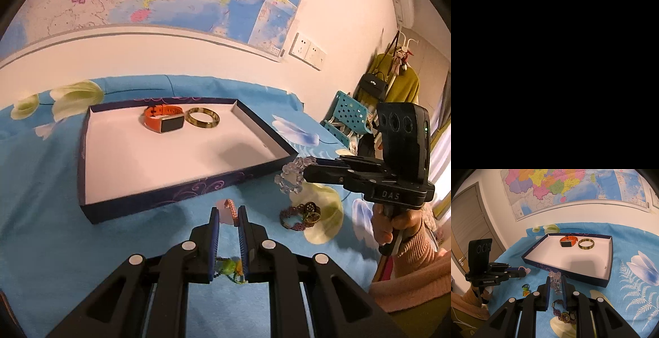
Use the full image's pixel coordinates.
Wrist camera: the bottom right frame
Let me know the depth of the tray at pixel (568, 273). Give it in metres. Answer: 0.179 m.
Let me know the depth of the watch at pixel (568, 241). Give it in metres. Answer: 0.279 m.
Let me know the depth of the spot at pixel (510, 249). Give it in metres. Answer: 0.481 m.
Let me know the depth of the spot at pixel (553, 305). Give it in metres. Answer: 0.153 m.
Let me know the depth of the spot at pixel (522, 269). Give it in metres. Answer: 0.181 m.
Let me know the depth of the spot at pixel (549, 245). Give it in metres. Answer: 0.350 m.
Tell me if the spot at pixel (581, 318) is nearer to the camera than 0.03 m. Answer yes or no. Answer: No.
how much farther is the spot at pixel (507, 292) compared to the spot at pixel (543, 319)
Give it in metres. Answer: 0.081 m.
